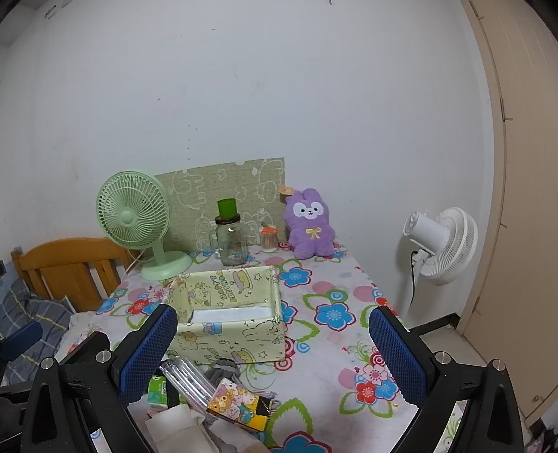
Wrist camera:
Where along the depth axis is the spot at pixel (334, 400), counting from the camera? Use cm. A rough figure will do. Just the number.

24

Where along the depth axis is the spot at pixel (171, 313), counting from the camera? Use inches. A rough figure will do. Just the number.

4

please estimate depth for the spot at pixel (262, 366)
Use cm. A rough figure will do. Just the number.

31

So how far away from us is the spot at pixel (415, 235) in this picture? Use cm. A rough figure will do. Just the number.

67

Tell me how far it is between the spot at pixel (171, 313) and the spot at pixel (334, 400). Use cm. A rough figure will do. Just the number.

27

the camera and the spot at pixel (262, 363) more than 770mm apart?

no

